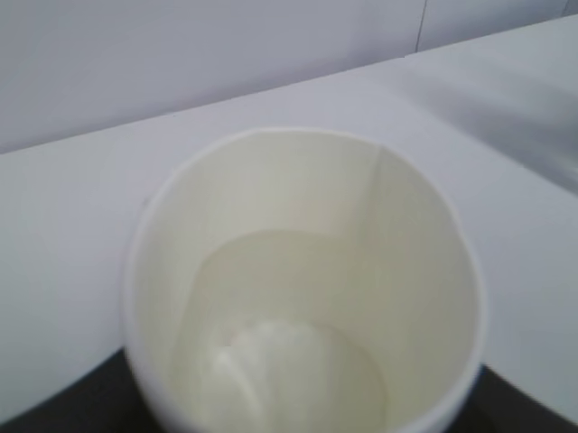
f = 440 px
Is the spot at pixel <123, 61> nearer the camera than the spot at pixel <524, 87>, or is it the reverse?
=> The spot at pixel <123, 61> sits closer.
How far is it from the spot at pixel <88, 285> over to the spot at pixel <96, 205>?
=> roughly 5.7 cm
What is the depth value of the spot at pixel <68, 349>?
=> That's 17.0 cm.
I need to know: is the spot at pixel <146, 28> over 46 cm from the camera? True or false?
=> False
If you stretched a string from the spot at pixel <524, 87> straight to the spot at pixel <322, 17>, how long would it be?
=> Approximately 17.8 cm.
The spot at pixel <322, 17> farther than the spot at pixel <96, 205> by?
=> Something like 12.5 cm.
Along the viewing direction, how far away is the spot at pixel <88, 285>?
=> 19.5 cm or so.
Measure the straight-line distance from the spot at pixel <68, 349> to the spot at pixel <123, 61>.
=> approx 19.2 cm
